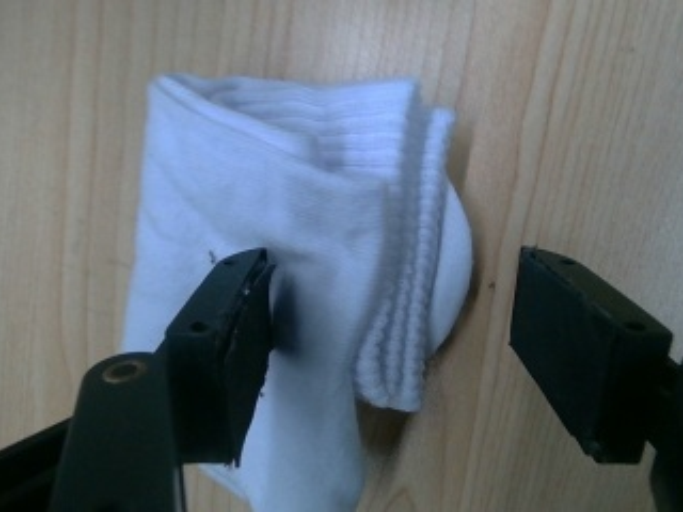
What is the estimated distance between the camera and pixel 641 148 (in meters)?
0.11

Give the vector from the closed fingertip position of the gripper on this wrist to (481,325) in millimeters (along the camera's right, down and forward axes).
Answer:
(27, 12, 11)

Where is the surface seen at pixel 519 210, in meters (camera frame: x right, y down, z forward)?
(0.045, -0.012, 0.117)

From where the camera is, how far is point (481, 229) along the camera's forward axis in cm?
12.0

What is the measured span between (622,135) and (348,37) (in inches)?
2.86

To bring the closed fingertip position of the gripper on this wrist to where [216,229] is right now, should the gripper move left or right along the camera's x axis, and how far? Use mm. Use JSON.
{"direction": "left", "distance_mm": 36}

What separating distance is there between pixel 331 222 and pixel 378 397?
36 millimetres

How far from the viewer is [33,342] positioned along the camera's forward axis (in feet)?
0.55

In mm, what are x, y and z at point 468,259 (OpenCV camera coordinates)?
(25, 1, 92)

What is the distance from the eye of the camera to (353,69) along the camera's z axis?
12.4cm

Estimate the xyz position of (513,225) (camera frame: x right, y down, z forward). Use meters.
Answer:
(0.044, -0.008, 0.118)

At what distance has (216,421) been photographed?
6.9 centimetres

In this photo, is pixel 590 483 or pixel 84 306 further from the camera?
pixel 84 306

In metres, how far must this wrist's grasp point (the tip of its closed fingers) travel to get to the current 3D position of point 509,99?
0.06

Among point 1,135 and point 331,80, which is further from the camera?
point 1,135

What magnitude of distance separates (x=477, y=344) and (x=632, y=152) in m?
0.06

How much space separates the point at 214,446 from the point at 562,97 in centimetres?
10.8

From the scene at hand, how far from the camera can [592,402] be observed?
2.84 inches

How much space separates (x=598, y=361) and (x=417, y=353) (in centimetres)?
3.2

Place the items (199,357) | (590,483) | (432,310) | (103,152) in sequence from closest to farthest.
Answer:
(199,357) → (432,310) → (590,483) → (103,152)

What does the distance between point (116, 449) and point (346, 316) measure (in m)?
0.04

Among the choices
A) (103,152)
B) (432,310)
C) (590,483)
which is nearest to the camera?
(432,310)

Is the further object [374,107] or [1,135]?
[1,135]

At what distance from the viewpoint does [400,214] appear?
0.09 metres

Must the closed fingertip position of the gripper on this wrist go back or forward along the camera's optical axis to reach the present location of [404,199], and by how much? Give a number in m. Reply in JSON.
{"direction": "back", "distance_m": 0.027}

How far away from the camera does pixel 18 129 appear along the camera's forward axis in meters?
0.15

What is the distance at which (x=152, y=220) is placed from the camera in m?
0.10
